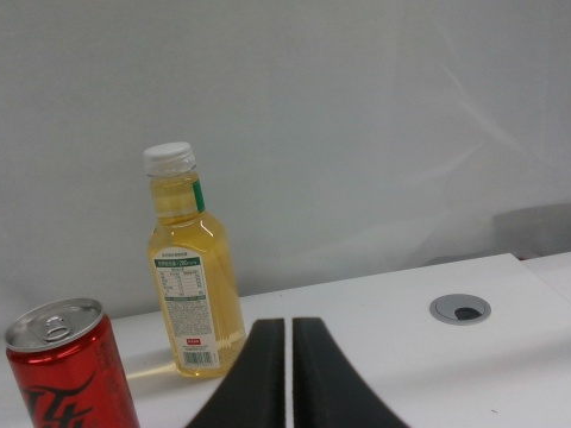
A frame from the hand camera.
nearest to cam (point x=171, y=263|point x=419, y=25): Point x=171, y=263.
point x=132, y=337–point x=346, y=157 distance: 30.0 centimetres.
depth at point x=369, y=221: 63.2 centimetres.
